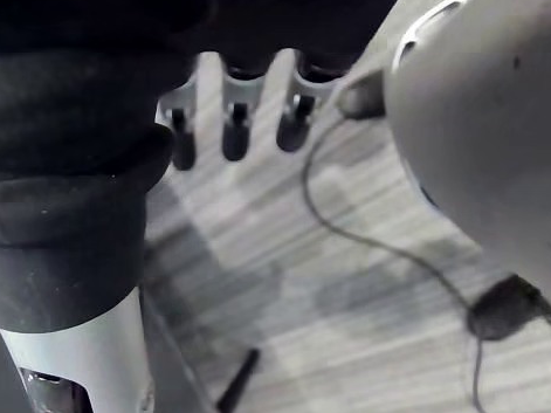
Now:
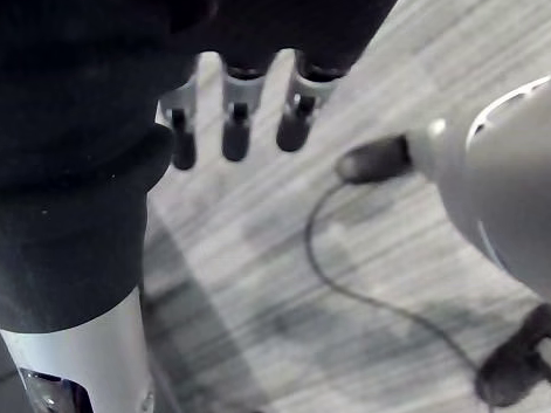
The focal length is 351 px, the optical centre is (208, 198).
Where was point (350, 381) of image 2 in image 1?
[344, 319]
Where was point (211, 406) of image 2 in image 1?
[209, 344]
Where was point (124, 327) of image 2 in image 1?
on the gripper
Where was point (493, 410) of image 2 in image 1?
[482, 345]
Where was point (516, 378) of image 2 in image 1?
[508, 314]
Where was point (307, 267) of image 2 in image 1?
[304, 209]
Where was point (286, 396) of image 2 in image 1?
[281, 333]
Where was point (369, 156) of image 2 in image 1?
[371, 88]
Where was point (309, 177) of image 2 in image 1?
hidden
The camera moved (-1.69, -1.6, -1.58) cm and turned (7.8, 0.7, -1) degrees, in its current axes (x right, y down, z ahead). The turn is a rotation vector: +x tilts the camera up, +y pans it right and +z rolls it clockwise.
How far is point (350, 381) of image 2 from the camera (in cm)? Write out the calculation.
Match in image 1: (344, 319)
Lens distortion: small
With the camera's turn undone = (344, 319) rotated by (-7.8, -0.7, 1) degrees = (344, 377)
Shift in x = 344 − 350 = -6 px, too small to triangulate
Estimated depth ≈ 62.9 cm
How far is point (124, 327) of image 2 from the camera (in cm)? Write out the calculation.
Match in image 1: it moves with the camera, so can't triangulate
Estimated depth ≈ 7.5 cm
